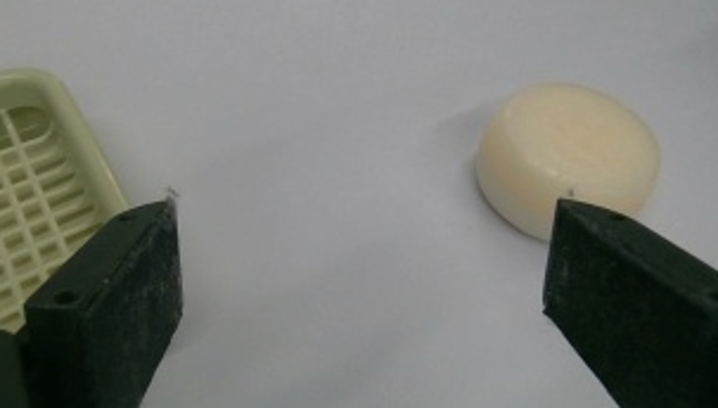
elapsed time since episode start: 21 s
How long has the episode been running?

21 seconds

the depth at the soap bar at (567, 157) (mm)? Number only.

199

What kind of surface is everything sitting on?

It's a plain, smooth, light grey or white surface.

Of the spot at (53, 100) and the spot at (695, 328), is the latter farther from the camera? Reply YES or NO.

NO.

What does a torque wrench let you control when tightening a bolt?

The tightening torque

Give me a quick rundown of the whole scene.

Two dark gripper jaws come in from the lower left and lower right, spread apart. A round cream-coloured piece with a flat top sits near the right jaw, and part of a pale green gridded holder shows at the left edge. The area between the jaws is empty.

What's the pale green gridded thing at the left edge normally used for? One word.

Holding

